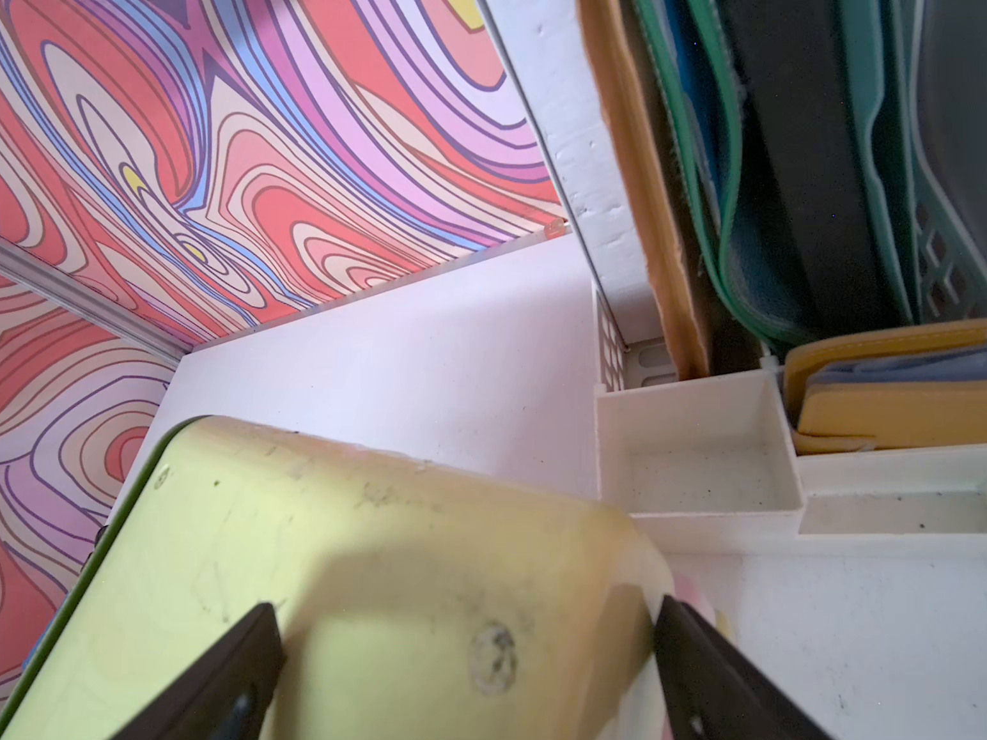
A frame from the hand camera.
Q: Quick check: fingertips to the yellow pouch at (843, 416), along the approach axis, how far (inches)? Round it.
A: 4 in in the pointing direction.
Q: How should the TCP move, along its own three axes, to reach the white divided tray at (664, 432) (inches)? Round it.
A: Move the gripper 4 in to the right, 2 in down and 6 in forward.
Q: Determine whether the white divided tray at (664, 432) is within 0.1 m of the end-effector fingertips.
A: No
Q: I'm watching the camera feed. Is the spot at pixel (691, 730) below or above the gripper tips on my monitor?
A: The spot at pixel (691, 730) appears below the gripper tips in the camera image.
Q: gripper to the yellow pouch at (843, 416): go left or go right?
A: Right, as far as I can tell.
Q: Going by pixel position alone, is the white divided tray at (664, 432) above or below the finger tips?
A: In the picture, the white divided tray at (664, 432) is above the finger tips.
